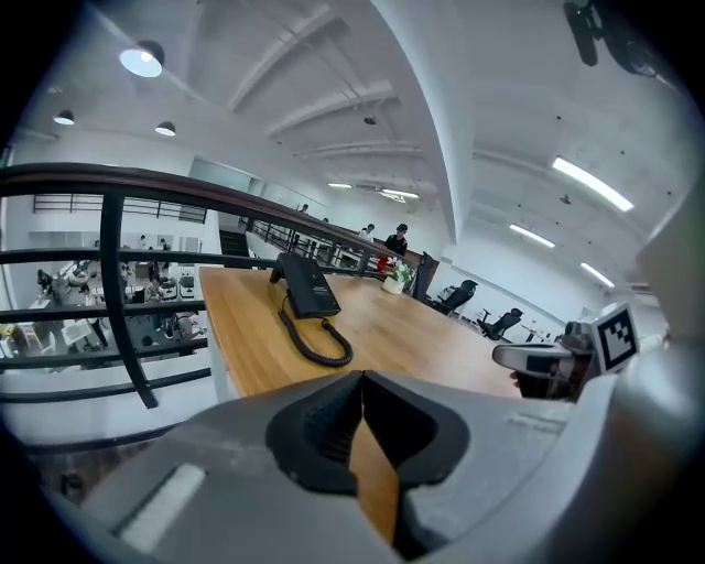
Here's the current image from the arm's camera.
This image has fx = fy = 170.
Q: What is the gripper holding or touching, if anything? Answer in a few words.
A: Nothing, it is empty.
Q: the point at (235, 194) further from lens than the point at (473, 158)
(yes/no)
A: no
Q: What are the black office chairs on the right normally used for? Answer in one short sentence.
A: They are used for sitting on.
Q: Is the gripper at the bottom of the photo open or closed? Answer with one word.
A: Open
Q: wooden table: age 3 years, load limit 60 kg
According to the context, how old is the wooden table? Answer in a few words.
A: 3 years
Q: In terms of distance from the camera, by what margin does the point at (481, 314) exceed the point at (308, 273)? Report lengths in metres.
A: Just about 3.89 m.
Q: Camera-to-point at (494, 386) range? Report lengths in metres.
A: Looks like 0.34 m.
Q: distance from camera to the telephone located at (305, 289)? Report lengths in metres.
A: Looks like 0.38 m.
